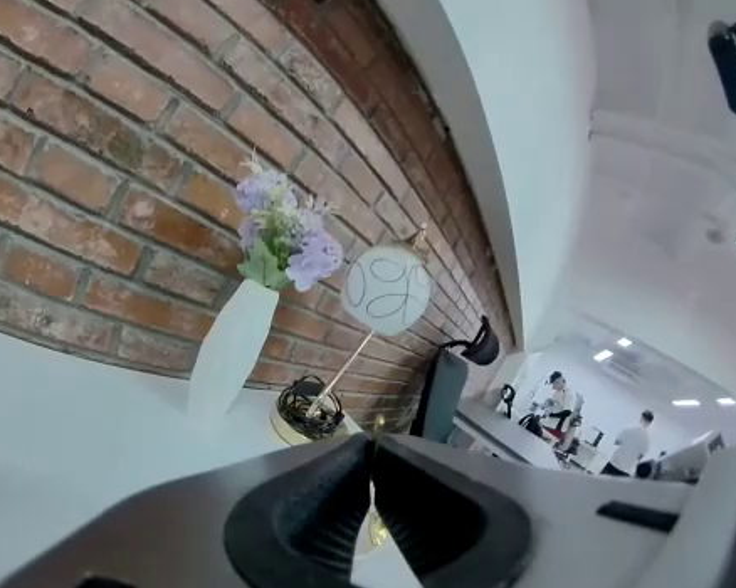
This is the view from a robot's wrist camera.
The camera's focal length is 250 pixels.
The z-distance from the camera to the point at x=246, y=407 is 39.2 cm.
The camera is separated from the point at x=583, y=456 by 308.9 cm.
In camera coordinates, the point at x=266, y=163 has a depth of 33.9 cm.
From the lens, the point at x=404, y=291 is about 33.0 cm away.
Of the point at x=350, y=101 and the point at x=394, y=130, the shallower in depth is the point at x=350, y=101.
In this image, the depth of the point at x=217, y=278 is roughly 35.1 cm.
